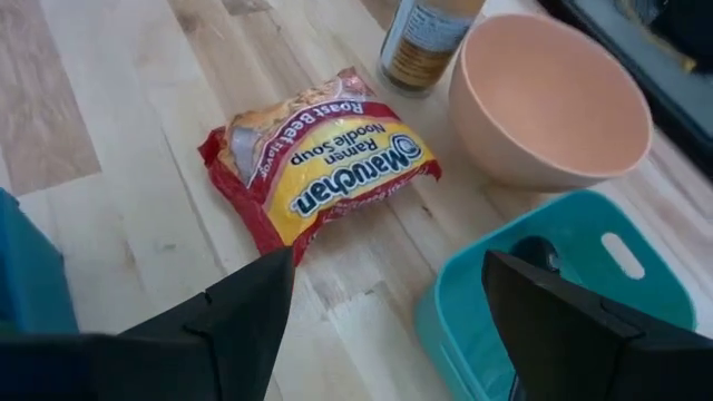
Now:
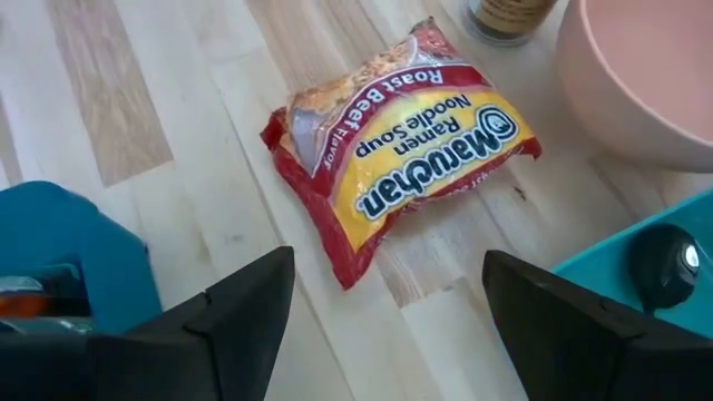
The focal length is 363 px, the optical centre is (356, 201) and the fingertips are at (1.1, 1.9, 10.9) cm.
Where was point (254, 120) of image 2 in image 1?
[189, 140]
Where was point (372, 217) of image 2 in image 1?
[304, 215]
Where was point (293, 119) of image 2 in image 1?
[232, 136]
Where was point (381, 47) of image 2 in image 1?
[309, 85]
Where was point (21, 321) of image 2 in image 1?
out of view
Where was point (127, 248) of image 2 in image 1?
[44, 255]
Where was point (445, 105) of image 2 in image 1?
[365, 129]
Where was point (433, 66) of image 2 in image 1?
[355, 100]
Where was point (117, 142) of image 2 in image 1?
[36, 151]
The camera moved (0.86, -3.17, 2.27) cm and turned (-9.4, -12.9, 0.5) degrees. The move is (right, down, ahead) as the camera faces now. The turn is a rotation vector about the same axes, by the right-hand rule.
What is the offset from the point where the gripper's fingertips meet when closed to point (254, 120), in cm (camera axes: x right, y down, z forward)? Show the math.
Match in image 1: (189, 140)
Lens distortion: small
With the camera's turn undone = (189, 140) rotated by (9.4, 12.9, -0.5) degrees = (275, 84)
Disparity in y = 84 − 120 = -36 px
Pixels from centre = 84 − 201 = -117 px
Depth = (focal length × move down − pixels from centre × move ahead) / disparity = (363 × (-3.17) − (-117) × 2.27) / (-36) = (-1150.71 − (-265.59)) / (-36) = -885.12 / (-36) = 24.6 cm
Right of the camera = (x − centre x) × depth / focal length = (254 − 356) × 24.6 / 363 = -6.9 cm
Down from the camera = (y − centre y) × depth / focal length = (120 − 201) × 24.6 / 363 = -5.5 cm
Offset = (right, down, depth) − fingertips = (-6.9, -5.5, 24.6) − (1.1, 1.9, 10.9) = (-8.0, -7.4, 13.7) cm
Between the fingers? no
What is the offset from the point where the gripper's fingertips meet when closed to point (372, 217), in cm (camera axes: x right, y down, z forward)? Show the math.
Match in image 1: (304, 215)
Lens distortion: small
With the camera's turn undone = (304, 215) rotated by (9.4, 12.9, -0.5) degrees = (386, 155)
Disparity in y = 155 − 217 = -62 px
Pixels from centre = 155 − 201 = -46 px
Depth = (focal length × move down − pixels from centre × move ahead) / disparity = (363 × (-3.17) − (-46) × 2.27) / (-62) = (-1150.71 − (-104.42)) / (-62) = -1046.29 / (-62) = 16.9 cm
Right of the camera = (x − centre x) × depth / focal length = (372 − 356) × 16.9 / 363 = 0.7 cm
Down from the camera = (y − centre y) × depth / focal length = (217 − 201) × 16.9 / 363 = 0.7 cm
Offset = (right, down, depth) − fingertips = (0.7, 0.7, 16.9) − (1.1, 1.9, 10.9) = (-0.4, -1.2, 6.0) cm
Between the fingers? no
